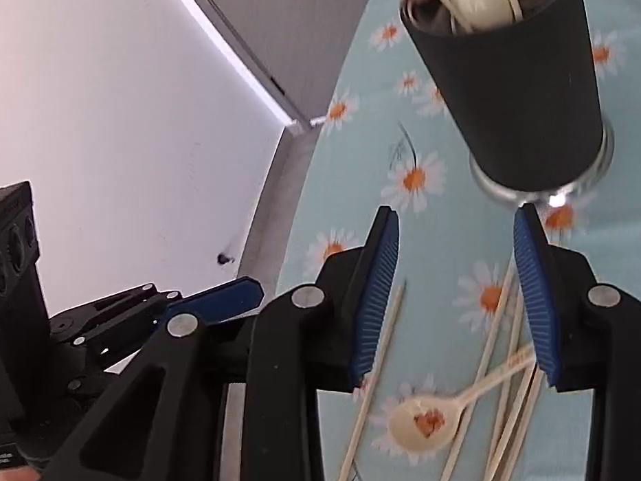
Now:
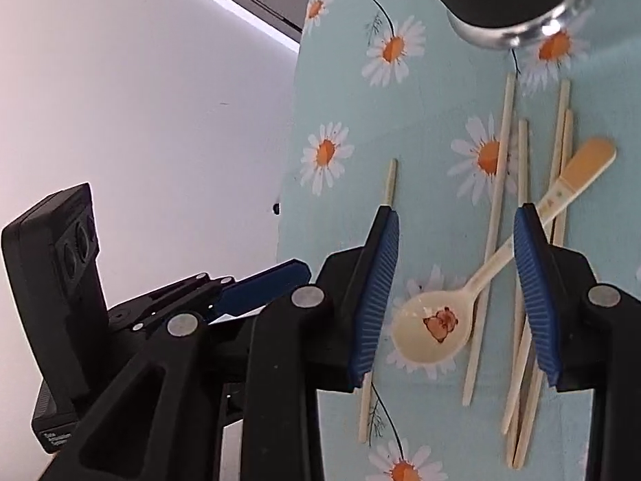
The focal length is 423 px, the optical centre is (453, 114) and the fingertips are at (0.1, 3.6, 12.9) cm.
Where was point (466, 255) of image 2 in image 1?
[459, 371]
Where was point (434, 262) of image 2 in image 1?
[429, 371]
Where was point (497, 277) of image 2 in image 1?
[484, 394]
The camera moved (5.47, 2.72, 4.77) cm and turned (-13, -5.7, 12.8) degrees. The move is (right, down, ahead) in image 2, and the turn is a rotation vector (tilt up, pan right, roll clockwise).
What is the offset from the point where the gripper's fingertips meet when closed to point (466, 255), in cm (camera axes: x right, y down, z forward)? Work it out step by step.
Match in image 1: (459, 371)
Lens distortion: too large to triangulate
Depth by eye: about 22.8 cm
Right of the camera: about 0.7 cm
Down from the camera: about 7.9 cm
Offset = (right, down, depth) - fingertips = (0.7, 7.9, 22.8) - (0.1, 3.6, 12.9) = (0.6, 4.3, 9.9) cm
Would the fingertips close on that exact spot? no
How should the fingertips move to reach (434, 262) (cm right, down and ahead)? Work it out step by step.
Match in image 1: (429, 371)
Lens distortion: too large to triangulate
Depth by eye: about 23.7 cm
Right of the camera: about -1.1 cm
Down from the camera: about 8.6 cm
Offset = (right, down, depth) - fingertips = (-1.1, 8.6, 23.7) - (0.1, 3.6, 12.9) = (-1.2, 5.0, 10.8) cm
Would the fingertips close on that exact spot? no
